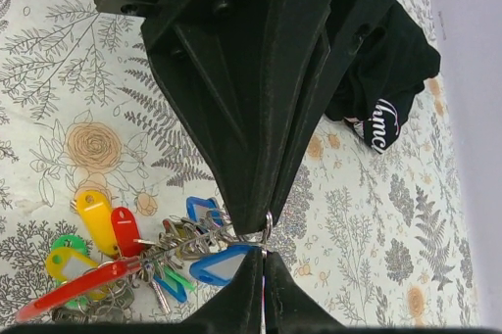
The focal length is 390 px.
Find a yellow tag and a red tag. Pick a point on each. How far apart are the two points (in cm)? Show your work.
Yellow tag: pixel (93, 208), depth ≈ 27.2 cm
Red tag: pixel (122, 217), depth ≈ 27.8 cm
Gap in the image plane ≈ 2.0 cm
Depth gap = 27.8 - 27.2 = 0.6 cm
Straight-line distance = sqrt(gap in the image plane^2 + depth gap^2) = sqrt(2.0^2 + 0.6^2) = 2.1 cm
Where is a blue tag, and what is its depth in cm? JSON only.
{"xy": [216, 270], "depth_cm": 16.2}
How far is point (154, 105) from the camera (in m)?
0.32
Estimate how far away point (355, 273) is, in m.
0.44
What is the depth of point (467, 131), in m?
0.68
